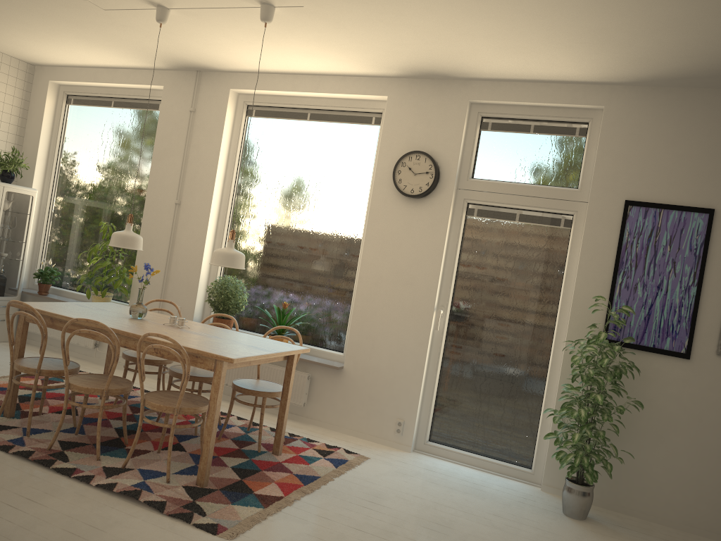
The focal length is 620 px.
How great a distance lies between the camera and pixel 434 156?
487 cm

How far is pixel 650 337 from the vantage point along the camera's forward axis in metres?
4.19

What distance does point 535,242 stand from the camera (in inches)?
183

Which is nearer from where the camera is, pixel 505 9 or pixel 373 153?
pixel 505 9

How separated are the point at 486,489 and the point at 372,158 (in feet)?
9.02

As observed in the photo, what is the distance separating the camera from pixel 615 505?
423cm

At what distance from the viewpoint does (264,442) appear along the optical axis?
4.46 metres

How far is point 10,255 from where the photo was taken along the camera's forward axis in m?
6.27

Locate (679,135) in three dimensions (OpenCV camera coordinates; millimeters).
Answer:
(2144, -876, 4201)

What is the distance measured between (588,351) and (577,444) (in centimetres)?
59

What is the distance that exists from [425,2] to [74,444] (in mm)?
3335

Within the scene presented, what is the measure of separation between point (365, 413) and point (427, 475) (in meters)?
0.82

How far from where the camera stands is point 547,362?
4564 mm

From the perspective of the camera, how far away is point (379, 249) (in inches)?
197

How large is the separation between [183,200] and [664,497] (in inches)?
179

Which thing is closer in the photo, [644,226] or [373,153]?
[644,226]

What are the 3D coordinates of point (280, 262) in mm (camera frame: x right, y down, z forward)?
(-712, -31, 5564)

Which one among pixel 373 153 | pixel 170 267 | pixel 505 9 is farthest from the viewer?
pixel 170 267

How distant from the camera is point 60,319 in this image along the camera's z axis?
13.0 feet

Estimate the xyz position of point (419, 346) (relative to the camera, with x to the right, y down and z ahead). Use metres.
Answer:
(0.46, 0.62, 4.83)

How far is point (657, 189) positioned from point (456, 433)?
7.50ft

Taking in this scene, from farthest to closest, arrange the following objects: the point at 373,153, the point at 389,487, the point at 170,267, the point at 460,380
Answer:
the point at 170,267 → the point at 373,153 → the point at 460,380 → the point at 389,487
